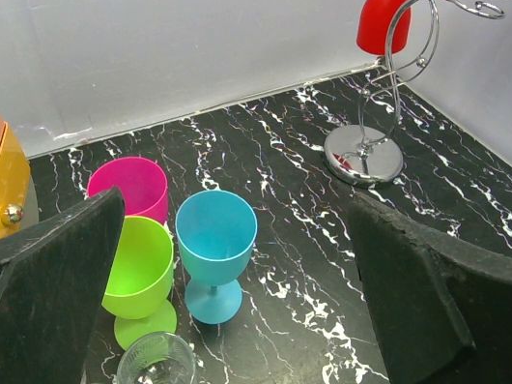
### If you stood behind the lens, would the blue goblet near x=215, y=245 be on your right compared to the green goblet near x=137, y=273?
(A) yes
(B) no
(A)

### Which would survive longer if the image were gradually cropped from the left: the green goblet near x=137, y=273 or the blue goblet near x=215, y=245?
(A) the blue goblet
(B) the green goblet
(A)

